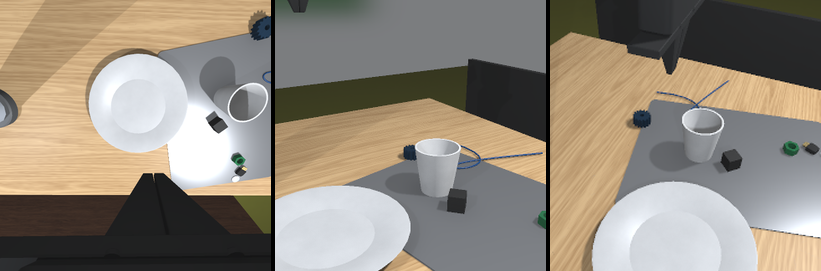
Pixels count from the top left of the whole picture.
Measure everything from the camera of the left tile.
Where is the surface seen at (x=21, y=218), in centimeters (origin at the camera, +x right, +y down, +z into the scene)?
(-52.1, 37.9, 69.4)

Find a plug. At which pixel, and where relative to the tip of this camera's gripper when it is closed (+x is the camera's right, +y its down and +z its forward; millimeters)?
[241, 171], offset (285, 77, 333)

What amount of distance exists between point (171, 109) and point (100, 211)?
626 millimetres

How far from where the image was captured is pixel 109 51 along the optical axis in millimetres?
317

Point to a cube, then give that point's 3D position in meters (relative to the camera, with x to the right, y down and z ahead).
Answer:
(218, 125), at (0.193, -0.024, 0.353)

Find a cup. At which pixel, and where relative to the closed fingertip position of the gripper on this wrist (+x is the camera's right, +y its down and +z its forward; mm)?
[242,100], offset (224, -100, 242)

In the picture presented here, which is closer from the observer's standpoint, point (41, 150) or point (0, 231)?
point (41, 150)

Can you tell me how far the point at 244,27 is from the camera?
304mm

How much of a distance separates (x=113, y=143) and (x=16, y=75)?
0.260 m

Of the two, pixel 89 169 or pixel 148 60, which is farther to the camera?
pixel 89 169

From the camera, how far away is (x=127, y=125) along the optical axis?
1.226ft

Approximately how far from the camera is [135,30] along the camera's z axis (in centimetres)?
30.4

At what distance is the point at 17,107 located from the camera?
0.360 meters

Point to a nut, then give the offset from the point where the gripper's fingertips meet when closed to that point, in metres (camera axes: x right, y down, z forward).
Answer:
(239, 161), offset (0.276, 0.047, 0.326)

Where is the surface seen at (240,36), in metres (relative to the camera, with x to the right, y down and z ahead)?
(0.213, -0.201, 0.308)

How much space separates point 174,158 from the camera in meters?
0.417

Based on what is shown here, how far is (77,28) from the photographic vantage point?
0.988 ft

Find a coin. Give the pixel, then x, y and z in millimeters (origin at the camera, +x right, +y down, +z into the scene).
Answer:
[235,178], at (293, 127, 443)

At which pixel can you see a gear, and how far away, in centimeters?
(262, 28), 28.7 centimeters

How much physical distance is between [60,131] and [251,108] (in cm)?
43.6

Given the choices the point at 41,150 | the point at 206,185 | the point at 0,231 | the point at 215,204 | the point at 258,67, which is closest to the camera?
the point at 258,67

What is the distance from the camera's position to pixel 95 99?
0.338 metres

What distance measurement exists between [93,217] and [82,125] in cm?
52.3
